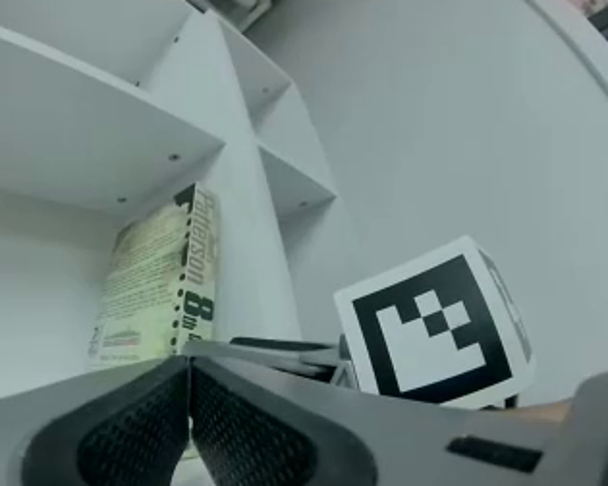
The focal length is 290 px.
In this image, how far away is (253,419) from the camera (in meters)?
0.078

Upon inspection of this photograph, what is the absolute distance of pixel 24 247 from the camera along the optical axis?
247mm

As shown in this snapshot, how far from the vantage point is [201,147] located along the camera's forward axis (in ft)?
1.018

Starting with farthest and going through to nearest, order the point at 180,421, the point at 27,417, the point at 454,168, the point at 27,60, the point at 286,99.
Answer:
the point at 454,168 > the point at 286,99 > the point at 27,60 > the point at 180,421 > the point at 27,417

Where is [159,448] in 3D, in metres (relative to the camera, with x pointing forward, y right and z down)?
(0.080, -0.042, 0.071)

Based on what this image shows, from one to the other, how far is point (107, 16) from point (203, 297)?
0.491 metres

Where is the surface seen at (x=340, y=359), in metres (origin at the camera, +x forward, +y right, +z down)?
(0.139, 0.019, 0.054)

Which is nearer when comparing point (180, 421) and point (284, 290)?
point (180, 421)

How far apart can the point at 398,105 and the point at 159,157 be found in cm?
80.9

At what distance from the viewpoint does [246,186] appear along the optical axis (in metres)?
0.310

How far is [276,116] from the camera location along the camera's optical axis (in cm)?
64.3

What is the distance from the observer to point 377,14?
925mm

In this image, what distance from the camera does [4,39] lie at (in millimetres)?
100

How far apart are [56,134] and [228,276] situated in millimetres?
233

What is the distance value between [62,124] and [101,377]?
0.827 ft

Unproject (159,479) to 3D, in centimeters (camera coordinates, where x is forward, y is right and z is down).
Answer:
(7.8, -4.1, 8.4)

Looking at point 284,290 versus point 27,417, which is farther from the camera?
point 284,290

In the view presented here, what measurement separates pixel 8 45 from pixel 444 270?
0.298m

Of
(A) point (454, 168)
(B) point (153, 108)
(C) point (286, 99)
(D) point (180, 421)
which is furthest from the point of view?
(A) point (454, 168)

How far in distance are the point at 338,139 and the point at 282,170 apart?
1.982ft

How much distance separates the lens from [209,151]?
1.056 ft

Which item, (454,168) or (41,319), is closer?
(41,319)

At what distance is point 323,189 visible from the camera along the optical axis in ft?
1.715
